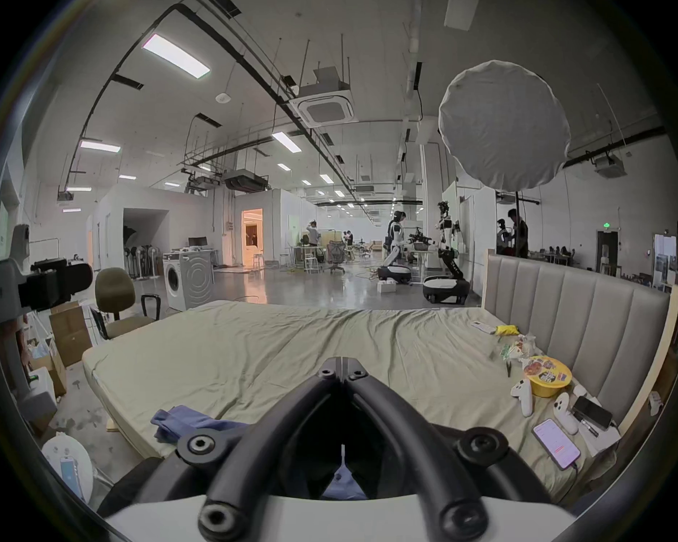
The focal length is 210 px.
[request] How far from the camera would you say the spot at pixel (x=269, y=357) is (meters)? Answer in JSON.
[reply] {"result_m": 0.693}
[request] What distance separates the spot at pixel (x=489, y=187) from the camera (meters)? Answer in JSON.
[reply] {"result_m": 1.039}
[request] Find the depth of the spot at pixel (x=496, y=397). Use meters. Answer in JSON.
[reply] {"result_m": 0.389}
